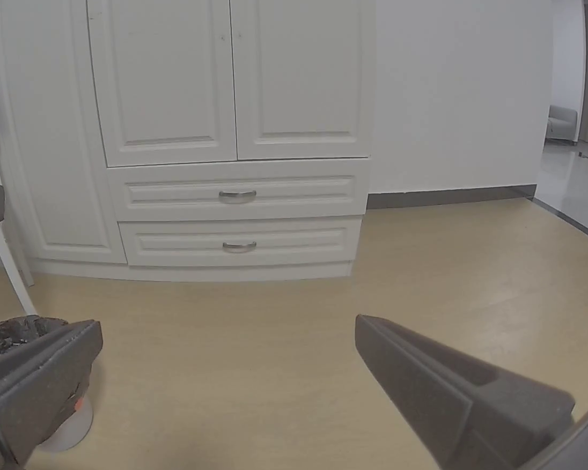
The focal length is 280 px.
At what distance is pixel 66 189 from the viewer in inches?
27.12

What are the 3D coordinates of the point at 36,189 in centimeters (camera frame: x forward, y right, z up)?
(66.3, -85.2, 12.1)

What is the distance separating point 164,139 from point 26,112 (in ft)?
1.59

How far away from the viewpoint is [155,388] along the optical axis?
1.949 ft

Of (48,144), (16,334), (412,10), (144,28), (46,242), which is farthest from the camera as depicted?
(412,10)

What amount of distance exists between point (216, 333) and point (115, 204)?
505 millimetres

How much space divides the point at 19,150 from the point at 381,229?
61.20 inches

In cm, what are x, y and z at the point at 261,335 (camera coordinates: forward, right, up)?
(79.7, -8.4, -29.2)

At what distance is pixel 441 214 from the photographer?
1555 mm

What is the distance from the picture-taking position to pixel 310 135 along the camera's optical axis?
76.2cm

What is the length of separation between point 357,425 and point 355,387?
0.10m

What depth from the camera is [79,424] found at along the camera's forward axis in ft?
1.39

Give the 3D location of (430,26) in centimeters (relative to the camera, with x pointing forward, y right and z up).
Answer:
(114.4, 75.8, 99.2)

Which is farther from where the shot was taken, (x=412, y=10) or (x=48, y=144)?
(x=412, y=10)

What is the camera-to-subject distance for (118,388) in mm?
567

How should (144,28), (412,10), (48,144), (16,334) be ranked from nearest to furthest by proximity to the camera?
(16,334) → (144,28) → (48,144) → (412,10)

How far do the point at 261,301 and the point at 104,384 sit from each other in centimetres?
52.6

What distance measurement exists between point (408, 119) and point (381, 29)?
470 mm

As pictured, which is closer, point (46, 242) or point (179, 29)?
point (179, 29)

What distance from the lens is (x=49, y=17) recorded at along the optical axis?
1.364 feet

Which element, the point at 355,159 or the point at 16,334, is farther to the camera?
the point at 355,159

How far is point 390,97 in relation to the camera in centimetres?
129.8

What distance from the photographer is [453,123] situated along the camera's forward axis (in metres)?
1.43
